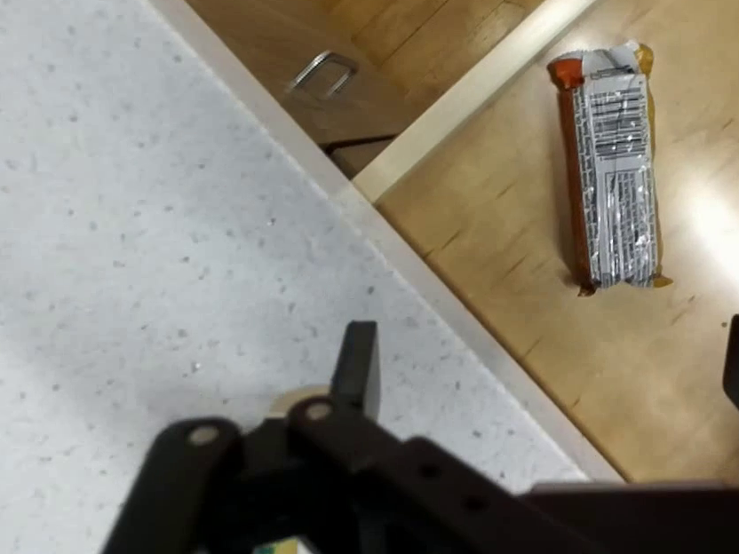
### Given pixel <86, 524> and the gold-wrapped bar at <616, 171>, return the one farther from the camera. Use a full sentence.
For pixel <86, 524> versus the gold-wrapped bar at <616, 171>, the deeper object is the gold-wrapped bar at <616, 171>.

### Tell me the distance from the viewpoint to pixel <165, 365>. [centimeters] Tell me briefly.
Along the camera's viewing axis, pixel <165, 365> is 22.5 cm out.

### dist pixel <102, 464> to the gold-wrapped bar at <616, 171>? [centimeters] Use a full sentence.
Taking depth into account, pixel <102, 464> and the gold-wrapped bar at <616, 171> are 24.9 cm apart.

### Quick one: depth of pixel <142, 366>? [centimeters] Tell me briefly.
Pixel <142, 366> is at a depth of 22.7 cm.

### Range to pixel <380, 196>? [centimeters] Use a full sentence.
In this image, the depth of pixel <380, 196> is roughly 26.3 cm.

